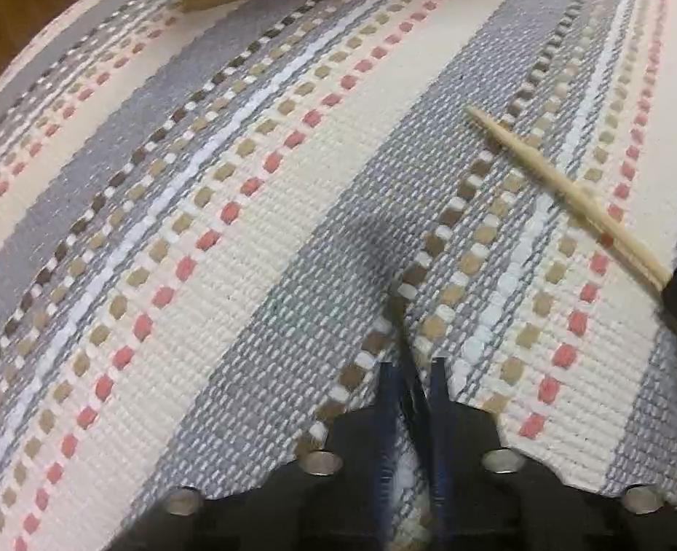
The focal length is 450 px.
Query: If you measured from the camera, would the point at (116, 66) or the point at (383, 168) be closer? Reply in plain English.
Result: Between the point at (116, 66) and the point at (383, 168), the one that comes first in depth is the point at (383, 168).
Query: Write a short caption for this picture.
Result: Gripper above a striped cloth with a pale stick
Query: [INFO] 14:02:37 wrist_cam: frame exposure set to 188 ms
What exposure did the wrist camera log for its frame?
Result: The logged frame exposure was 188 ms.
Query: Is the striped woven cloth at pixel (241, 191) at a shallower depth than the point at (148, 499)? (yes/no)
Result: No
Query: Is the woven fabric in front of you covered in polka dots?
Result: No, it has stripes.
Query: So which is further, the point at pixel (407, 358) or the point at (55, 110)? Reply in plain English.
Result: Seen from the camera, of the point at pixel (407, 358) and the point at (55, 110) the further one is the point at (55, 110).
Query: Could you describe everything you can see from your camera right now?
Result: A woven cloth with grey, cream, white, brown and coral-red stripes fills most of the view. A thin, pale stick with a tapered tip lies on it at the right, its other end by something dark at the edge. Dark gripper parts with round metallic fasteners show along the bottom, with a blurry dark, thin shape between them.
